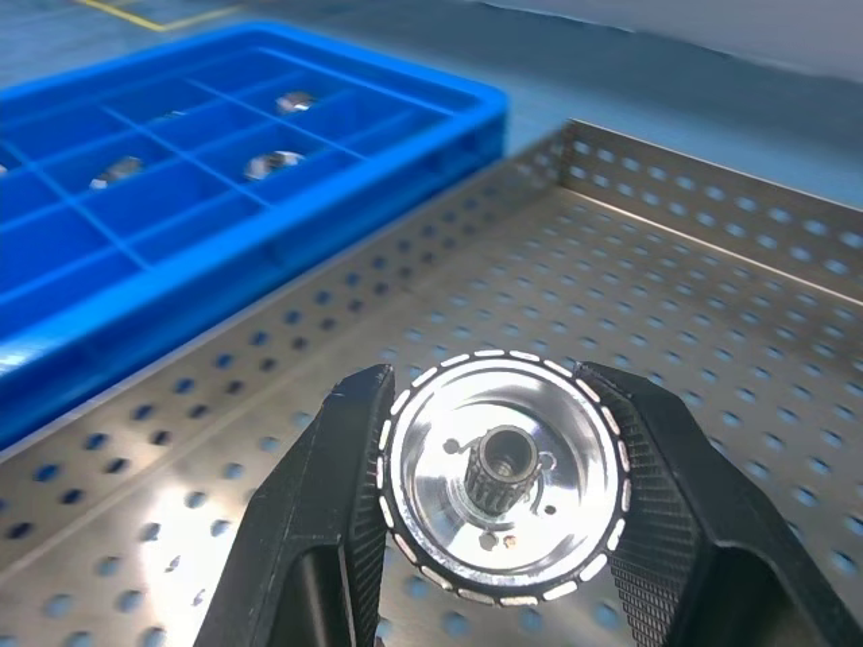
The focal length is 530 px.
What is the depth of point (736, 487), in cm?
6.5
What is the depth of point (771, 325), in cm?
24.6
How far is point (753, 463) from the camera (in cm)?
19.9
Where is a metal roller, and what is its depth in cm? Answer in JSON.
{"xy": [503, 485], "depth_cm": 7.6}
